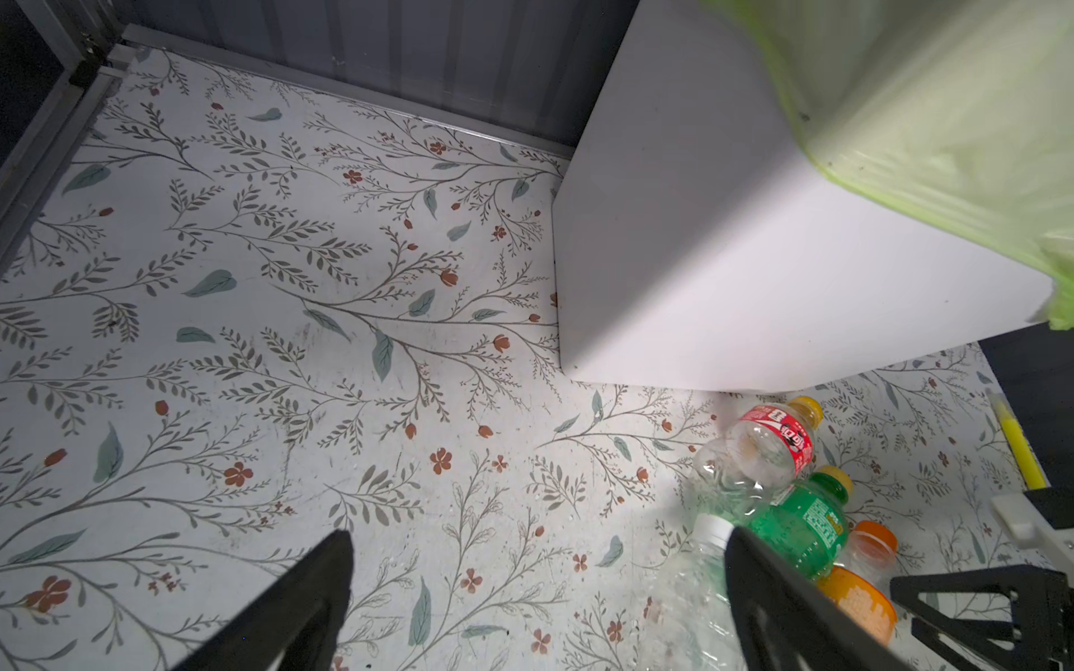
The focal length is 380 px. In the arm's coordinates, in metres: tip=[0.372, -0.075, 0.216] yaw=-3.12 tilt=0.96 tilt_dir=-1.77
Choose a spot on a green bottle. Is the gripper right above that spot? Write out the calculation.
Green bottle: at (803, 529)
Spot straight below the gripper: (449, 545)
Error right in the image ≈ 0.268 m
Error up in the image ≈ 0.007 m
Image right, in the arm's axes = (cos(yaw), sin(yaw)) = (cos(-3.12), sin(-3.12)) = (-1.000, -0.022)
Image up, in the arm's axes = (-sin(yaw), cos(yaw)) = (0.022, -1.000)
Move = error right * image right + error up * image up = 0.268 * (-1.000, -0.022) + 0.007 * (0.022, -1.000) = (-0.268, -0.013) m
New position = tip + move = (0.372, -0.075) + (-0.268, -0.013) = (0.104, -0.088) m
Distance to move = sqrt((-0.268)^2 + (-0.013)^2) = 0.268 m
Lined up (within 0.02 m)? 0.268 >= 0.02, so no
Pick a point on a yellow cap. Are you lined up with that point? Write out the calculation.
Yellow cap: at (829, 471)
Spot straight below the gripper: (449, 545)
Error right in the image ≈ 0.333 m
Error up in the image ≈ 0.052 m
Image right, in the arm's axes = (cos(yaw), sin(yaw)) = (cos(-3.12), sin(-3.12)) = (-1.000, -0.022)
Image up, in the arm's axes = (-sin(yaw), cos(yaw)) = (0.022, -1.000)
Move = error right * image right + error up * image up = 0.333 * (-1.000, -0.022) + 0.052 * (0.022, -1.000) = (-0.332, -0.059) m
New position = tip + move = (0.372, -0.075) + (-0.332, -0.059) = (0.040, -0.134) m
Distance to move = sqrt((-0.332)^2 + (-0.059)^2) = 0.337 m
Lined up (within 0.02 m)? 0.337 >= 0.02, so no
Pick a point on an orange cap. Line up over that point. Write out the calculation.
Orange cap: at (870, 527)
Spot straight below the gripper: (449, 545)
Error right in the image ≈ 0.376 m
Error up in the image ≈ 0.009 m
Image right, in the arm's axes = (cos(yaw), sin(yaw)) = (cos(-3.12), sin(-3.12)) = (-1.000, -0.022)
Image up, in the arm's axes = (-sin(yaw), cos(yaw)) = (0.022, -1.000)
Move = error right * image right + error up * image up = 0.376 * (-1.000, -0.022) + 0.009 * (0.022, -1.000) = (-0.376, -0.017) m
New position = tip + move = (0.372, -0.075) + (-0.376, -0.017) = (-0.004, -0.092) m
Distance to move = sqrt((-0.376)^2 + (-0.017)^2) = 0.376 m
Lined up to begin with (within 0.02 m)? 0.376 >= 0.02, so no
